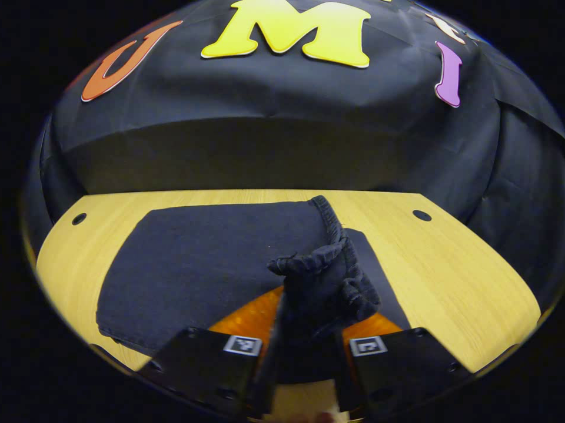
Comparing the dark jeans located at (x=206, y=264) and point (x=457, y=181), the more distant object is point (x=457, y=181).
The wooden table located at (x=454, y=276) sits 17.9 cm from the camera.
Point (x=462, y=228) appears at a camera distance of 29.8 cm.
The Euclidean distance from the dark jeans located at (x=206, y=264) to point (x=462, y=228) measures 53.0 cm.
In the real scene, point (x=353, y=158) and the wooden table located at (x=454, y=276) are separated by 34.3 cm, point to point.
